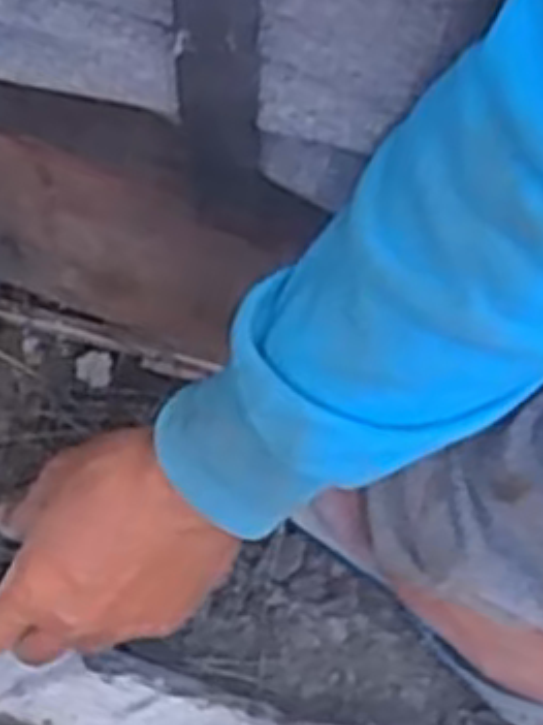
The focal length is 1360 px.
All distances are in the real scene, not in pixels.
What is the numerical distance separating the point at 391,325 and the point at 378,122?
7.4 centimetres

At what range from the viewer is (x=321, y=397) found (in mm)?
437

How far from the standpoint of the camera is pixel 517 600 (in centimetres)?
60.2

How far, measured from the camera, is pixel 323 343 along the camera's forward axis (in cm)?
43.4

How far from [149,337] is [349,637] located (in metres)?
0.191

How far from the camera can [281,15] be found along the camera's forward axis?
1.433ft

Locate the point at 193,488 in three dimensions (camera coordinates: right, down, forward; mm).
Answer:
(-28, 45, 485)

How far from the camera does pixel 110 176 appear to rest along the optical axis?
625 mm

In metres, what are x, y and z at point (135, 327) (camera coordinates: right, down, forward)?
(-0.073, -0.019, 0.728)

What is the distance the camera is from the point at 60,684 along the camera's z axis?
2.020 feet

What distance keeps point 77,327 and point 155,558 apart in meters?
0.255

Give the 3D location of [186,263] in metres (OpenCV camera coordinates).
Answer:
(-0.041, -0.047, 0.655)

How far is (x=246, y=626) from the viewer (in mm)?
702

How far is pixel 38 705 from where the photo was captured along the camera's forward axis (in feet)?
2.001

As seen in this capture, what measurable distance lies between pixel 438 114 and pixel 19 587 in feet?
0.807

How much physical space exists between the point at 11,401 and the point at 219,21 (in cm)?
34.9

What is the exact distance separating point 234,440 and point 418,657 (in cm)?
28.4

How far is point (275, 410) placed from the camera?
1.461 feet
